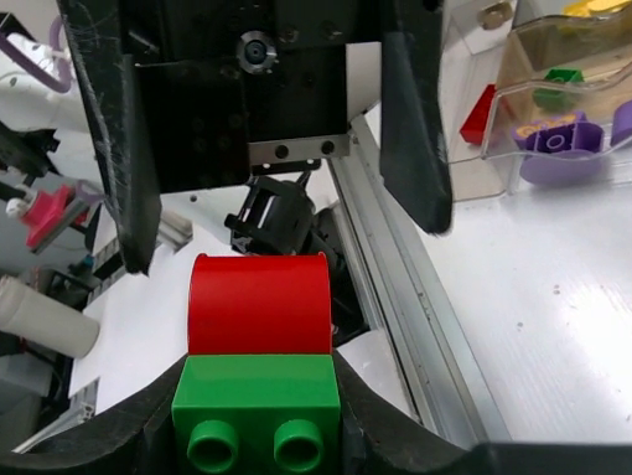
If y increases upward from the bottom of the image, is the y of the red brick at pixel [258, 305] minus the y of the green brick at pixel [255, 440] negative or positive?
A) negative
B) positive
B
Sweeping your gaze down the frame from its upper edge, which would you notice first, the red brick at pixel [258, 305] or the green brick at pixel [255, 440]?
A) the red brick
B) the green brick
A
